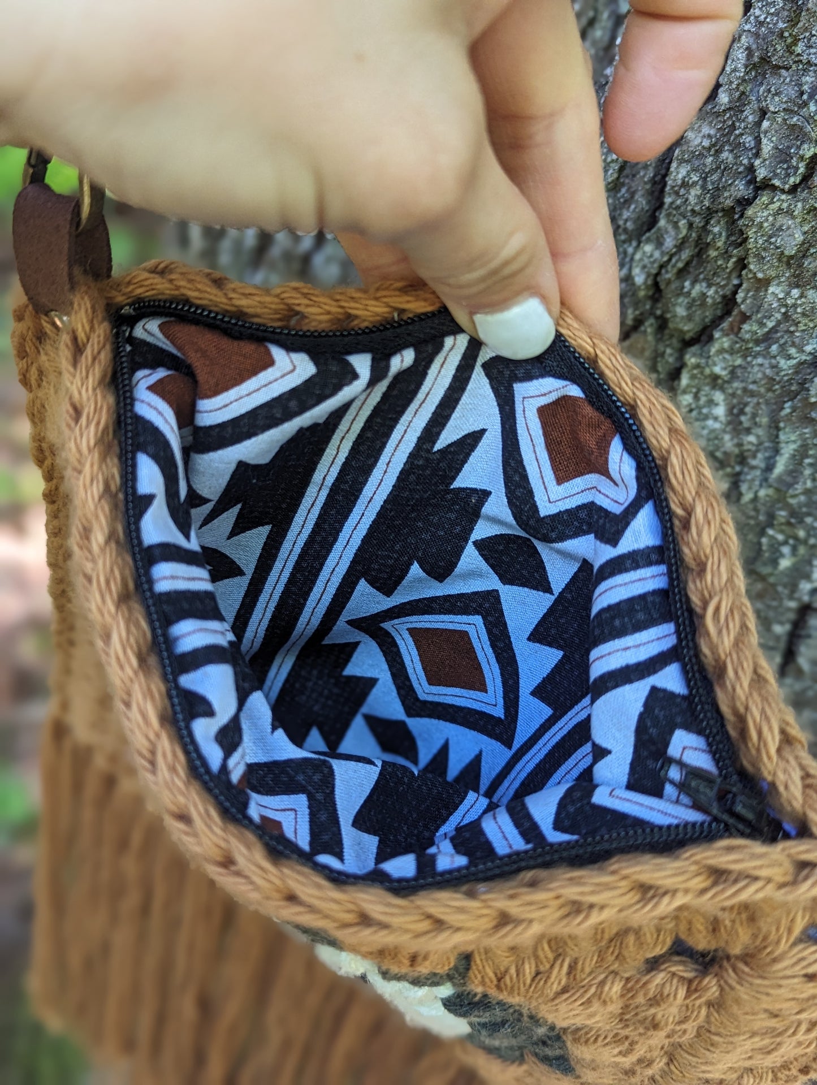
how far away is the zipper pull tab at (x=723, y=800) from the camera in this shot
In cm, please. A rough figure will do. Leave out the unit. 25
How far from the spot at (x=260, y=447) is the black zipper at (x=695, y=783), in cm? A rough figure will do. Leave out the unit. 12
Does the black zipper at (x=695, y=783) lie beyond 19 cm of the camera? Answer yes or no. Yes.
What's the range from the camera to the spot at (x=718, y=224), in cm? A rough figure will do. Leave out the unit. 31
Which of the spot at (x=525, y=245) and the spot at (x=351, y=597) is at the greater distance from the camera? spot at (x=351, y=597)
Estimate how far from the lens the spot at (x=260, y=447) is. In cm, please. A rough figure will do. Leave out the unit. 30
